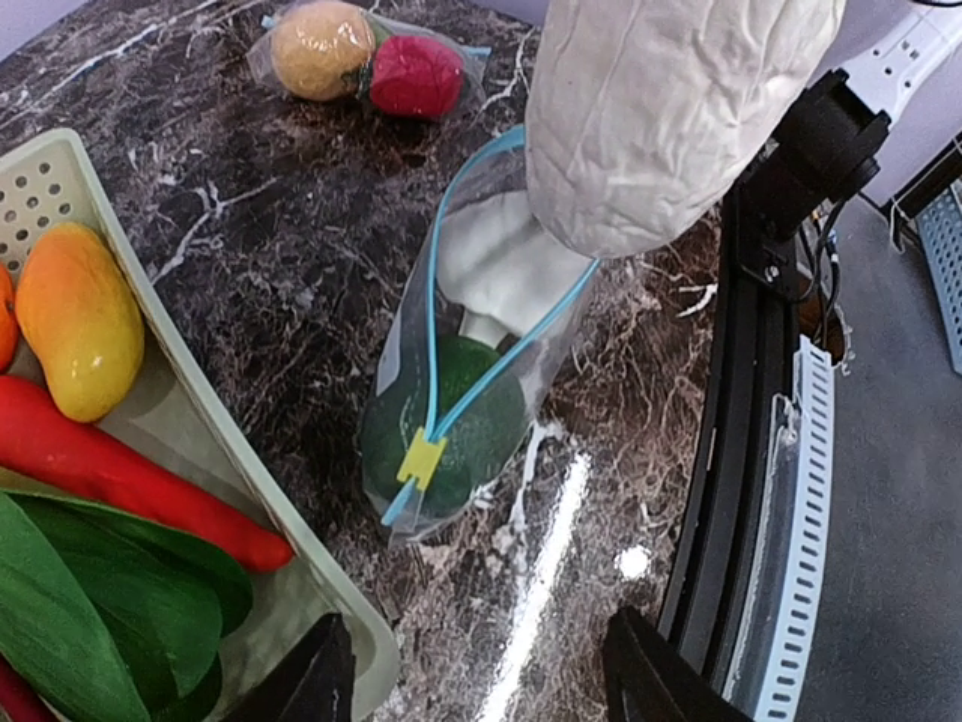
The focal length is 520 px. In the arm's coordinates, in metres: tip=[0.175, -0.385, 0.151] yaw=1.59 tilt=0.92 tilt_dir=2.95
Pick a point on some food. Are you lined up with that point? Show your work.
Food: at (78, 315)
Spot straight below the gripper: (400, 619)
Offset right in the image ≈ -0.155 m
Offset up in the image ≈ 0.107 m
Image right, in the arm's axes = (cos(yaw), sin(yaw)) = (cos(1.59), sin(1.59)) = (-0.019, 1.000)
Image up, in the arm's axes = (-sin(yaw), cos(yaw)) = (-1.000, -0.019)
Move = offset right · image right + offset up · image up = -0.155 · (-0.019, 1.000) + 0.107 · (-1.000, -0.019) = (-0.104, -0.157) m
New position = tip + move = (0.175, -0.385) + (-0.104, -0.157) = (0.071, -0.542) m
Length of the move = √((-0.104)² + (-0.157)²) = 0.188 m
Lined up (within 0.02 m)? 0.188 ≥ 0.02, so no
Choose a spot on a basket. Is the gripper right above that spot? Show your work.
Basket: at (172, 417)
Spot straight below the gripper: (400, 619)
Offset right in the image ≈ -0.118 m
Offset up in the image ≈ 0.086 m
Image right, in the arm's axes = (cos(yaw), sin(yaw)) = (cos(1.59), sin(1.59)) = (-0.019, 1.000)
Image up, in the arm's axes = (-sin(yaw), cos(yaw)) = (-1.000, -0.019)
Move = offset right · image right + offset up · image up = -0.118 · (-0.019, 1.000) + 0.086 · (-1.000, -0.019) = (-0.084, -0.120) m
New position = tip + move = (0.175, -0.385) + (-0.084, -0.120) = (0.091, -0.505) m
Length of the move = √((-0.084)² + (-0.120)²) = 0.146 m
Lined up (within 0.02 m)? 0.146 ≥ 0.02, so no
